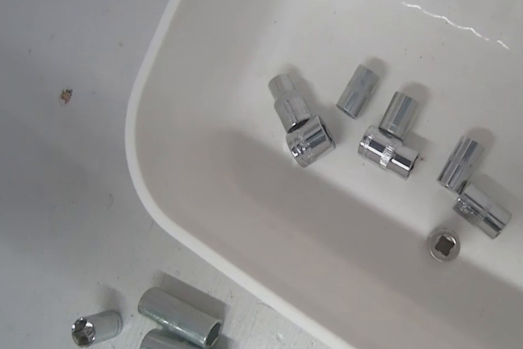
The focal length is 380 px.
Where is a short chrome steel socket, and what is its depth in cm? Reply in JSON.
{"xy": [383, 148], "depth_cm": 20.2}
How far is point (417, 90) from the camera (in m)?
0.208
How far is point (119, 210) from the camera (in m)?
0.243
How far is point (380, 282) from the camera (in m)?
0.208
